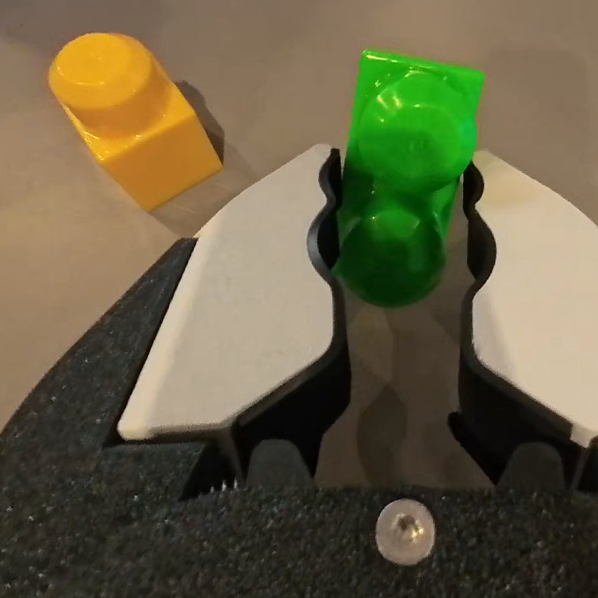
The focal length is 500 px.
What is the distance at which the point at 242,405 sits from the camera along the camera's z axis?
7.1cm

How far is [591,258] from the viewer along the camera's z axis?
79 millimetres

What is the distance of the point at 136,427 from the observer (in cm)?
7.2

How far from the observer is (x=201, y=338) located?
0.081 m

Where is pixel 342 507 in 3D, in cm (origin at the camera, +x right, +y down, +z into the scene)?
(0.5, 2.0, 5.6)

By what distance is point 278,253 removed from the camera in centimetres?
9.2

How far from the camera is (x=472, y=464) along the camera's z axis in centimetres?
16.0

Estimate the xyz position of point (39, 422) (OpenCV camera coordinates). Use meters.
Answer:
(-0.031, 0.014, 0.075)

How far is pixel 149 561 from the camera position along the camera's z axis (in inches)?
2.24

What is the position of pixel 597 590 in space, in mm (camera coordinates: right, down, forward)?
(27, 26, 46)

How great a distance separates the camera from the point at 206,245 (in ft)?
0.318

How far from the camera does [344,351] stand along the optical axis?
0.077 m
